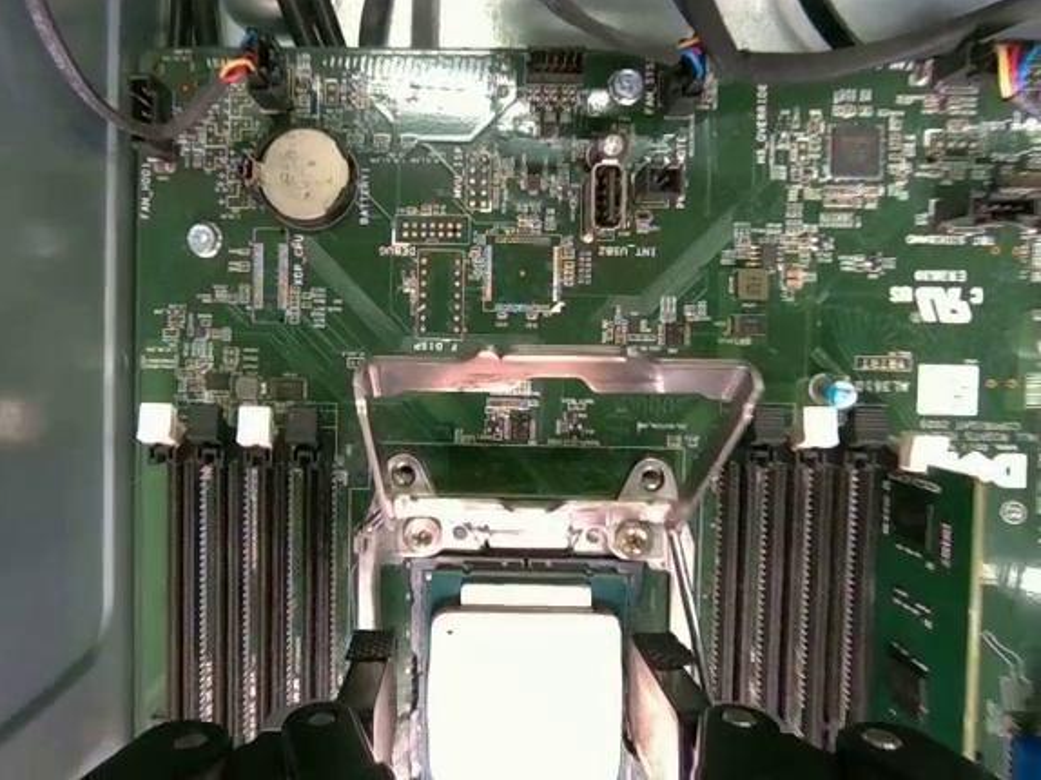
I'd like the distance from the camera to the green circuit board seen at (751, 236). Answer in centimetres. About 16.0 cm
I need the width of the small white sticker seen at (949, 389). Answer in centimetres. About 1.3 cm
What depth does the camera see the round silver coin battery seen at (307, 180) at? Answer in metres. About 0.156 m
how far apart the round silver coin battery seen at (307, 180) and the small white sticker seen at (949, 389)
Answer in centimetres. About 15.1 cm
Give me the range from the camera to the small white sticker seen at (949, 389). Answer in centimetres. About 16.0 cm
